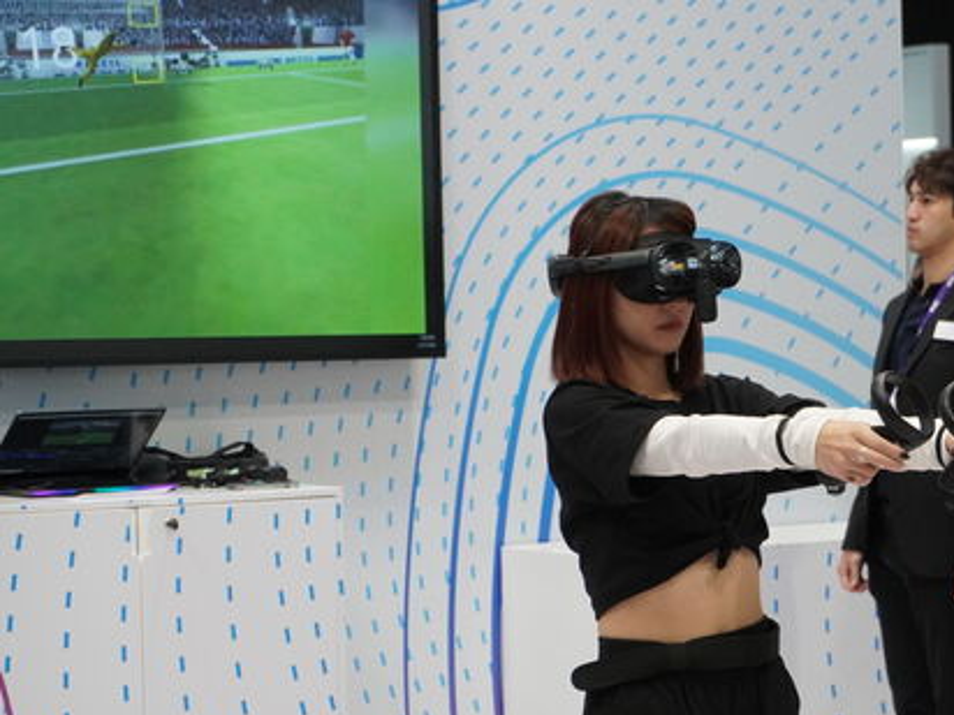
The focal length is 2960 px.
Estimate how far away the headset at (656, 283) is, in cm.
421.0
